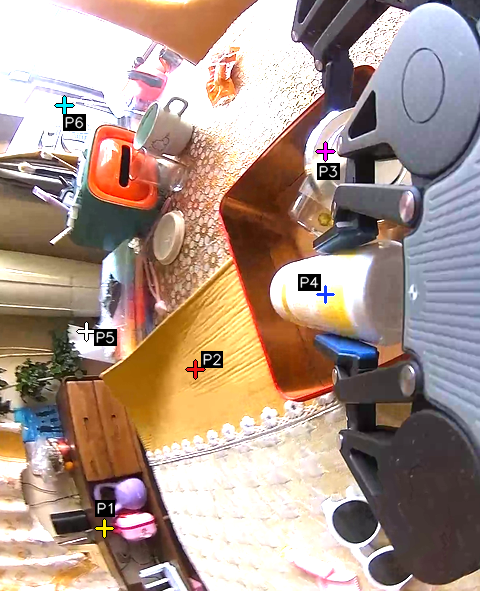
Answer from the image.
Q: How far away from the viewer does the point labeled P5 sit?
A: 58.4 inches
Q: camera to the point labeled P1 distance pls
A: 40.9 inches
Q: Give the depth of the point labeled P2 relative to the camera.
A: 14.8 inches
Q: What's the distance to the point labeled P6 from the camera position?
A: 67.8 inches
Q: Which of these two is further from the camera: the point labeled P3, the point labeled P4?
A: the point labeled P3
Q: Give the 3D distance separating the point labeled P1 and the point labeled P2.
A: 56.1 inches
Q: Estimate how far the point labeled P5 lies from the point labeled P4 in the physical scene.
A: 64.5 inches
